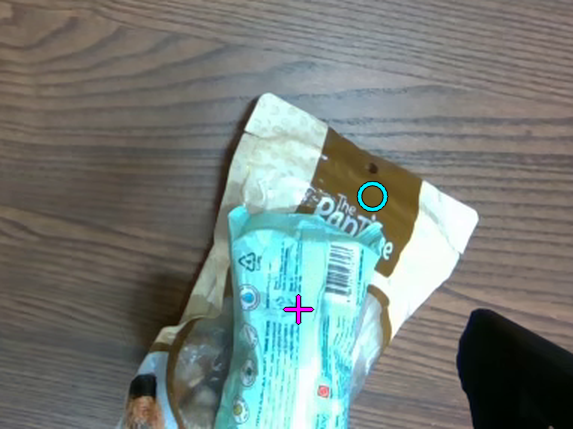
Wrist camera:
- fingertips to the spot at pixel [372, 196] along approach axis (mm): 161
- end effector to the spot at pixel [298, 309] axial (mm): 111
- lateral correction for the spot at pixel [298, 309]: right
